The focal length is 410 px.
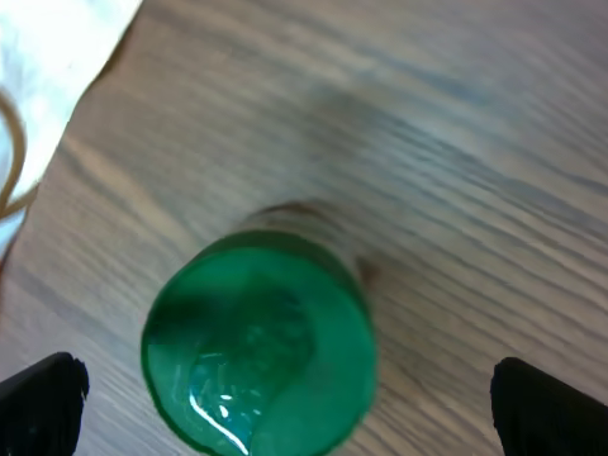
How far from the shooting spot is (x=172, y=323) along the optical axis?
10.8 centimetres

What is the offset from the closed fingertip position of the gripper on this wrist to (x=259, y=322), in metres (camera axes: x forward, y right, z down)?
(0.011, -0.010, -0.010)

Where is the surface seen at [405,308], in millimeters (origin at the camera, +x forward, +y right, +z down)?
(192, 47, 37)

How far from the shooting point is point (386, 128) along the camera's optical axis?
7.11 inches

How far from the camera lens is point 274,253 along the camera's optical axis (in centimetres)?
10.6

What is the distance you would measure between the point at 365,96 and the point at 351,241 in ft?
0.211

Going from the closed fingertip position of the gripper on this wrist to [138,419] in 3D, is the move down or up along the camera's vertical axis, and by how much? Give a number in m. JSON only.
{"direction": "down", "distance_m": 0.065}

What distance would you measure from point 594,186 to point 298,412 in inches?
6.28

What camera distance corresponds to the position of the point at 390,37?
6.90 inches

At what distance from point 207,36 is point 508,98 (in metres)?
0.134

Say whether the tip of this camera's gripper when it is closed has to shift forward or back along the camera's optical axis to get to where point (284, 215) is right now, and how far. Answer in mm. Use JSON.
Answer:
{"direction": "forward", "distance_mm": 95}

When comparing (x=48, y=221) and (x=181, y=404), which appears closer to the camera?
(x=181, y=404)

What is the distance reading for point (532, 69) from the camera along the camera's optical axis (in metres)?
0.173

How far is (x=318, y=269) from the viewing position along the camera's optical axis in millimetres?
105

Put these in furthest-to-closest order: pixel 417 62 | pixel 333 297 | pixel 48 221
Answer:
pixel 48 221, pixel 417 62, pixel 333 297

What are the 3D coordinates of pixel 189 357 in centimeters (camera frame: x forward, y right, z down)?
(10.8, -3.0, 3.4)

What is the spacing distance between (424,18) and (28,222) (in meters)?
0.208

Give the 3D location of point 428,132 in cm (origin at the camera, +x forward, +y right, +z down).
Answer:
(18.0, 5.4, -4.2)

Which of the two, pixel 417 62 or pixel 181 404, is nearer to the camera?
pixel 181 404

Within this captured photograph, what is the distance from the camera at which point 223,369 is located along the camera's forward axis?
107 millimetres

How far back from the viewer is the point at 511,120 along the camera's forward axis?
0.579ft

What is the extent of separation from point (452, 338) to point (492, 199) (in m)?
0.066

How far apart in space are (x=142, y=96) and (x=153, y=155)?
0.088ft

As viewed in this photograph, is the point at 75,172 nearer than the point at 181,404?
No

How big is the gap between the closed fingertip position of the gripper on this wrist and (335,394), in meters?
0.018

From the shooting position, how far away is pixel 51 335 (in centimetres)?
20.8

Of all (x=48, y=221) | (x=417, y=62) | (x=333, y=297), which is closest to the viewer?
(x=333, y=297)
